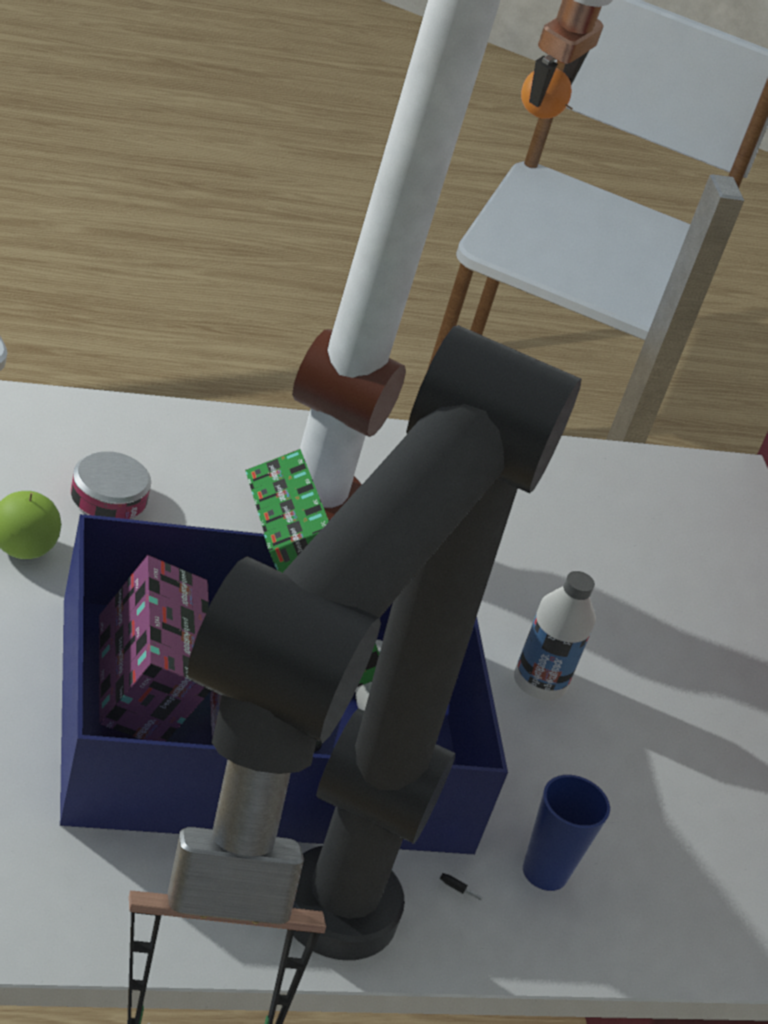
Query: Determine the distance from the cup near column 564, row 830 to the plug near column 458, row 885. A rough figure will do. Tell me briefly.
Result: The distance is about 12 cm.
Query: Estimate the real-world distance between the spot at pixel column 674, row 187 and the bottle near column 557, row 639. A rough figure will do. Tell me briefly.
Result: It comes to 311 cm.
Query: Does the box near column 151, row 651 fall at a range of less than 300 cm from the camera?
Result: yes
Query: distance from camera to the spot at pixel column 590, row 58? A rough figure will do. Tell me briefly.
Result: Around 379 cm.
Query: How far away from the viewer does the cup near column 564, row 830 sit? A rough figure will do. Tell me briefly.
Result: 187 cm from the camera.
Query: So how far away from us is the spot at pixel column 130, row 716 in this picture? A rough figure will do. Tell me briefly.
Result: 193 cm, roughly.
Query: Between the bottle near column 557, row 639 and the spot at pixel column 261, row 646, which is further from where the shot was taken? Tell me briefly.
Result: The farther one is the bottle near column 557, row 639.
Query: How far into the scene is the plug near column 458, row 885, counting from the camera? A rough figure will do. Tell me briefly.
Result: Looks like 191 cm.
